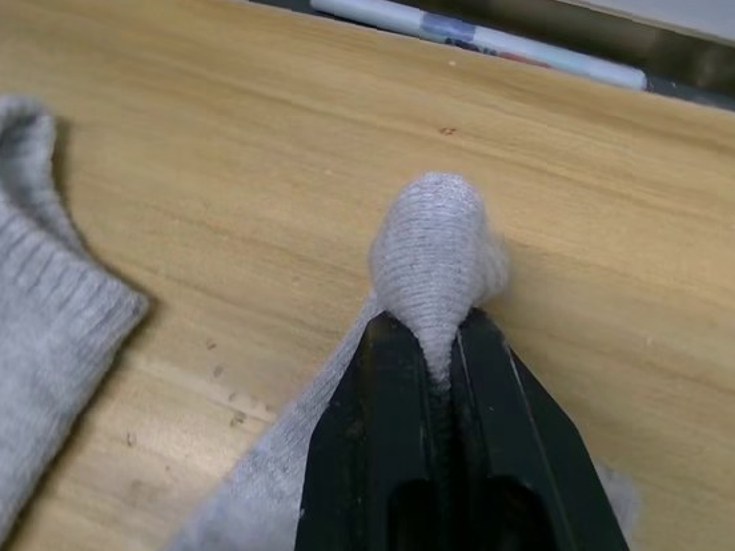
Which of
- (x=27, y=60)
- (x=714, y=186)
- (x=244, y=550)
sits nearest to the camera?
(x=244, y=550)

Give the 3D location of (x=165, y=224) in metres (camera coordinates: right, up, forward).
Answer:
(-0.048, 0.012, 0.123)

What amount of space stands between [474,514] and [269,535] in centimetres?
4.5

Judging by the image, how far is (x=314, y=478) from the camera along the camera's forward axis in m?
0.064

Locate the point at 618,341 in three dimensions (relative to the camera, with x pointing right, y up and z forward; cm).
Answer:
(5.3, -1.4, 10.7)

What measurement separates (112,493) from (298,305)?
0.051 meters

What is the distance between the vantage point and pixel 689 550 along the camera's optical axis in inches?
3.71

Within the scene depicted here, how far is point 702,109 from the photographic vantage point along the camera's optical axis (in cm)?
12.4

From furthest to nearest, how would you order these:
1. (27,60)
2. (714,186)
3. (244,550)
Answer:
(27,60) > (714,186) > (244,550)

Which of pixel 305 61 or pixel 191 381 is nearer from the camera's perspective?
pixel 191 381

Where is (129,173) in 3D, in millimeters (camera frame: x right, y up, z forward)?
(-60, 26, 130)

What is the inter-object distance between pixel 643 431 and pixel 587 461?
47mm

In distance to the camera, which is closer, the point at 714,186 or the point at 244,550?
the point at 244,550

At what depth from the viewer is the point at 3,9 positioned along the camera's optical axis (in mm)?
157

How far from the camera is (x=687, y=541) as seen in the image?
0.311 ft

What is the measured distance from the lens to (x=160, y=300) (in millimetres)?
114

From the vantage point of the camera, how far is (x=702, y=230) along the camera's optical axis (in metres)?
0.114

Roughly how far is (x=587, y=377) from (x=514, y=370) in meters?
0.041

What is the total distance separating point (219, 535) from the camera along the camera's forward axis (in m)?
0.093

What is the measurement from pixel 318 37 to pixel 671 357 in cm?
11.8

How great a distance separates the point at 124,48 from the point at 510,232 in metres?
0.120

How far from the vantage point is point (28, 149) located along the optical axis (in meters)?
0.124
